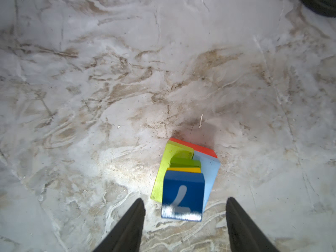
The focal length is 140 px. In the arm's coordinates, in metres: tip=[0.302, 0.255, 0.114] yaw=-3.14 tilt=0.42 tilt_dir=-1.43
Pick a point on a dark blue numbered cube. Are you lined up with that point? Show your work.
Dark blue numbered cube: pixel (183, 192)
Spot straight below the gripper: (184, 201)
Gap right in the image ≈ -0.001 m
Gap up in the image ≈ 0.006 m
Image right, in the arm's axes = (cos(yaw), sin(yaw)) = (cos(-3.14), sin(-3.14)) = (-1.000, -0.002)
Image up, in the arm's axes = (-sin(yaw), cos(yaw)) = (0.002, -1.000)
Move = gap right · image right + gap up · image up = -0.001 · (-1.000, -0.002) + 0.006 · (0.002, -1.000) = (0.001, -0.006) m
Target = tip + move = (0.302, 0.255) + (0.001, -0.006) = (0.303, 0.249) m
Distance to move = √(0.001² + (-0.006)²) = 0.006 m
Lined up (within 0.02 m)? 0.006 < 0.02, so yes
